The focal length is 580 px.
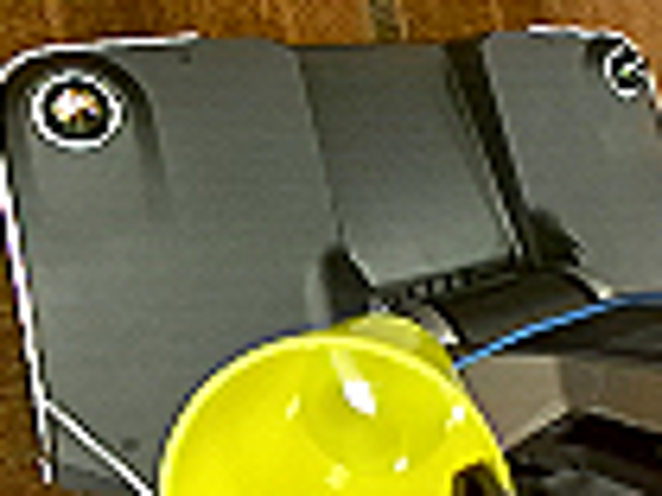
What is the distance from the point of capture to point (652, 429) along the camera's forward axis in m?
0.257

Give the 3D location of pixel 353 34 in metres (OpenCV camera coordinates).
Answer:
(0.033, -0.303, 0.816)

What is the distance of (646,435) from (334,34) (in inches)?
26.53

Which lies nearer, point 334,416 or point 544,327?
point 334,416

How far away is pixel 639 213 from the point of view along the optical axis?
595 mm

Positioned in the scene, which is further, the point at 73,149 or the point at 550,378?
the point at 73,149

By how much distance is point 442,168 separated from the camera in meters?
0.553

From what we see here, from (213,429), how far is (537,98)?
51.8cm

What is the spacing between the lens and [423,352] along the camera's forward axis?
0.501 feet

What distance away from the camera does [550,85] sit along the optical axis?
574mm

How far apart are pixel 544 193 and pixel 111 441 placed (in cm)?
42.9

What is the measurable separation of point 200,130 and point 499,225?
295 mm

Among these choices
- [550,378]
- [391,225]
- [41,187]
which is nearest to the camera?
[550,378]

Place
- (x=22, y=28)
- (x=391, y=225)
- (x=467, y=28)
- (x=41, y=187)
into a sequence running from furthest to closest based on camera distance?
(x=467, y=28), (x=22, y=28), (x=391, y=225), (x=41, y=187)

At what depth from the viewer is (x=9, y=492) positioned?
659 mm

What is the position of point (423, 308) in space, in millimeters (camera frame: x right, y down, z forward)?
(70, 46, 434)

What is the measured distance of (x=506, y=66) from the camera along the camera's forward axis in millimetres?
558

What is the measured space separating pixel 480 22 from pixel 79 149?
0.678m

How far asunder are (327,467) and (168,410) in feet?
0.912

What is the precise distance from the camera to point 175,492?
151 mm

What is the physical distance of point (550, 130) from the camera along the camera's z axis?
1.860ft

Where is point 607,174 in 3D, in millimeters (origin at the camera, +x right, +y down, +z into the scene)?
(294, -78, 586)

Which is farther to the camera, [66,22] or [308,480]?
[66,22]
